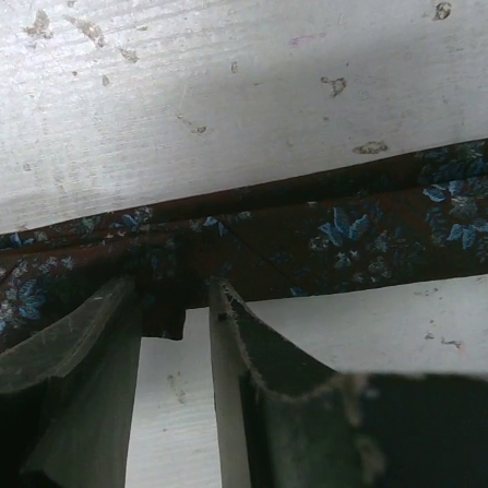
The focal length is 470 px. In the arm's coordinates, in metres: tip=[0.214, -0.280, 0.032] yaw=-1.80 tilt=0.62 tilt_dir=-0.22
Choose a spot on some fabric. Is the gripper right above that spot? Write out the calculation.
Fabric: pixel (445, 212)
Going straight down, the gripper lands at: (171, 280)
Offset right in the image ≈ 0.086 m
Offset up in the image ≈ 0.023 m
Image right, in the arm's axes = (cos(yaw), sin(yaw)) = (cos(-1.80), sin(-1.80)) = (-0.227, -0.974)
Image up, in the arm's axes = (-sin(yaw), cos(yaw)) = (0.974, -0.227)
Move = offset right × image right + offset up × image up = 0.086 × (-0.227, -0.974) + 0.023 × (0.974, -0.227) = (0.003, -0.089) m
New position = tip + move = (0.214, -0.280) + (0.003, -0.089) = (0.217, -0.369) m
Distance to move = √(0.003² + (-0.089)²) = 0.089 m
Lined up (within 0.02 m)? 0.089 ≥ 0.02, so no
